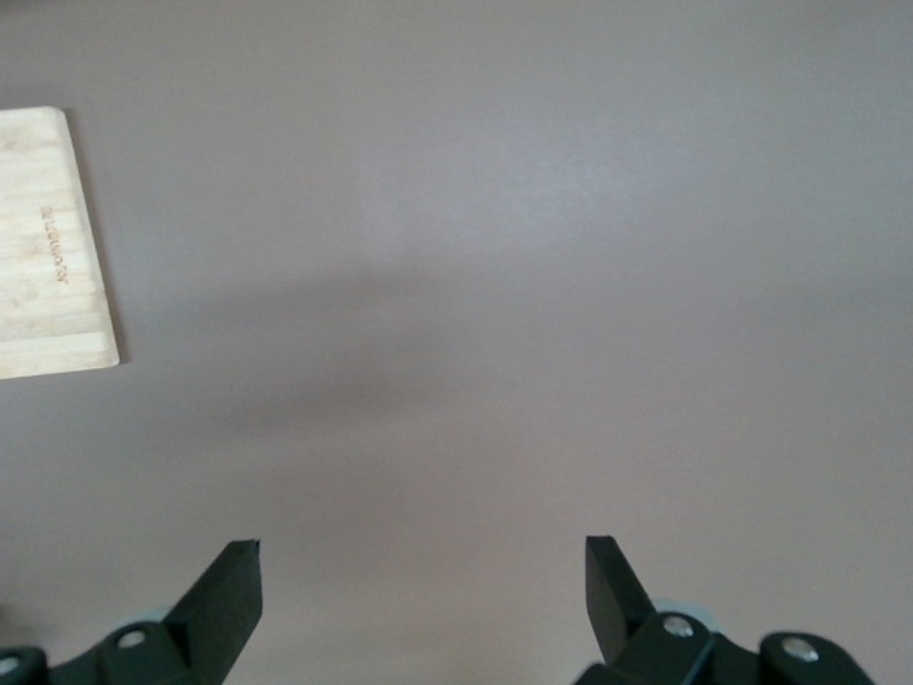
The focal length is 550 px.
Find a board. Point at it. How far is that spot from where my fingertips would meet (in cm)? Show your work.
Where the fingertips would meet: at (423, 545), depth ≈ 16.4 cm
Board: at (54, 314), depth ≈ 52.0 cm
Ahead = object depth − fingertip depth = 52.0 − 16.4 = 35.6 cm
Right of the fingertips ≈ -37.5 cm
Down from the fingertips ≈ -8.8 cm
Total distance = √(ahead² + right² + down²) = √(35.6² + (-37.5)² + (-8.8)²) = 52.5 cm
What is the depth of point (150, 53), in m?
0.492
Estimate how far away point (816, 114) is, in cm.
51.5
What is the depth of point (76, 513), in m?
0.574
